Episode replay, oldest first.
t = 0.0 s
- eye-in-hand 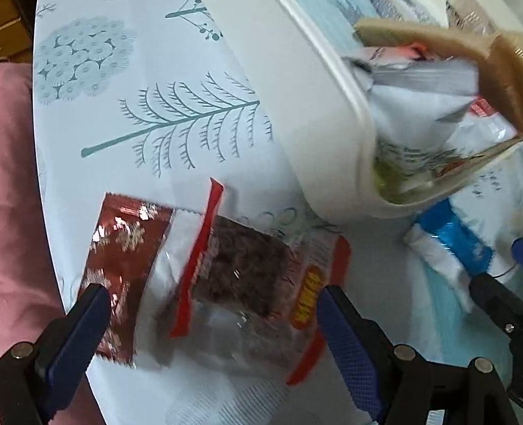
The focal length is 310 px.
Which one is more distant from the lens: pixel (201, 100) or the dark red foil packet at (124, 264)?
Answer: pixel (201, 100)
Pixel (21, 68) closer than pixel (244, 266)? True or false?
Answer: false
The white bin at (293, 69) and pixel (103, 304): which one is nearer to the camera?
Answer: pixel (103, 304)
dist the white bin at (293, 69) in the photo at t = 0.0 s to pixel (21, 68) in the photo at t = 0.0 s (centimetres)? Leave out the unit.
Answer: 44.1
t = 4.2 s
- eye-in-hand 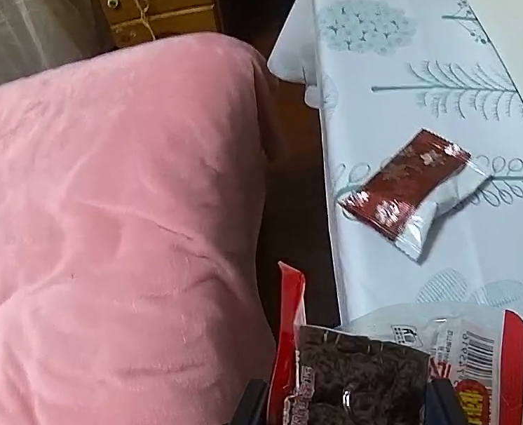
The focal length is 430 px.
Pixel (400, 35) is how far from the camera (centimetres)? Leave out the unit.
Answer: 32.5
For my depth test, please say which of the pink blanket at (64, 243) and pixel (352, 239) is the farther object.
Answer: pink blanket at (64, 243)
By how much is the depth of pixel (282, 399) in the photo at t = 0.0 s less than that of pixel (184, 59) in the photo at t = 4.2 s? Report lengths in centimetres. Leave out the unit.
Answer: 39.0
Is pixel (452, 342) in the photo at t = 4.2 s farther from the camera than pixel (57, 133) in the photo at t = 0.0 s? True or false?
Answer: false
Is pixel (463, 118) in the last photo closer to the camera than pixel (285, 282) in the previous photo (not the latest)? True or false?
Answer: false
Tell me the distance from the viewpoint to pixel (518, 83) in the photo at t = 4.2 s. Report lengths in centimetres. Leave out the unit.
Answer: 27.2
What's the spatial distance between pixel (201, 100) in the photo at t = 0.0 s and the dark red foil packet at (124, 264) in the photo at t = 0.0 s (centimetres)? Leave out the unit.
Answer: 10.8
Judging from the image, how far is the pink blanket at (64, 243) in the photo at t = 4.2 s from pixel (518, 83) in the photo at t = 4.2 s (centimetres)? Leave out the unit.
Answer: 44.6
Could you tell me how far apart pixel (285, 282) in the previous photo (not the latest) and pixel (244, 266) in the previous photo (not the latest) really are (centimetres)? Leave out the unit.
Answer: 2.2
